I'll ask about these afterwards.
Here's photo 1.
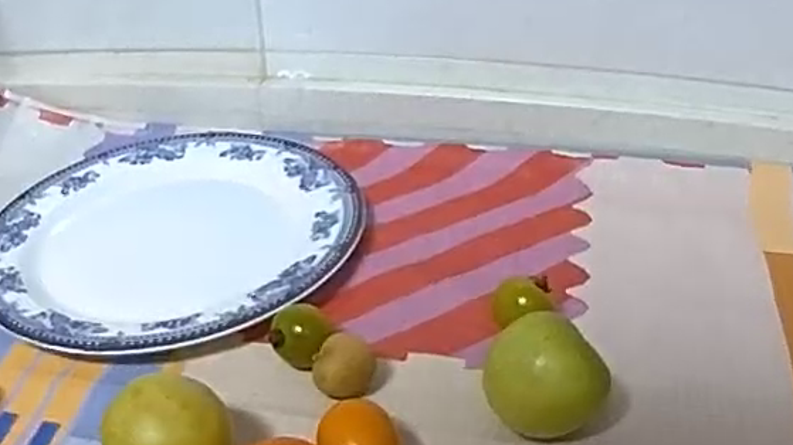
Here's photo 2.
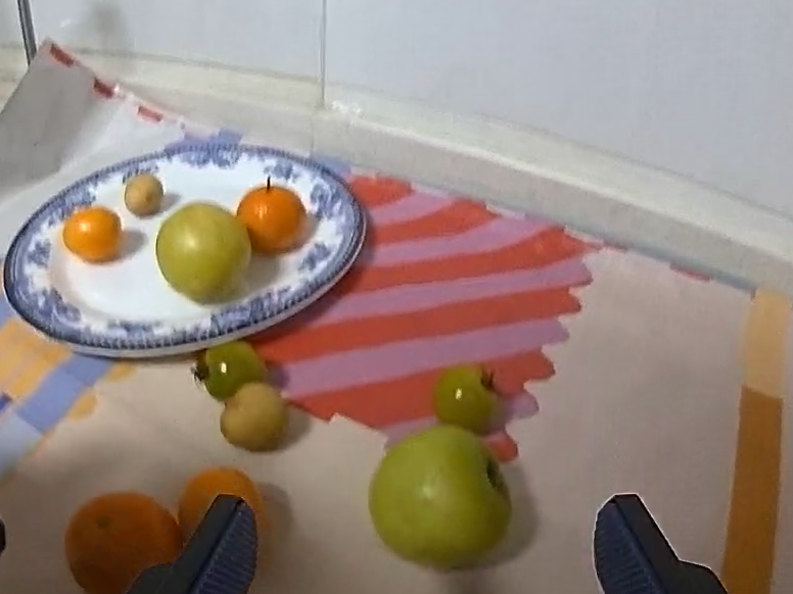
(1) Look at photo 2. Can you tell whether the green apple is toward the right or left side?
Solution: left
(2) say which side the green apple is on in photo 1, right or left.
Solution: right
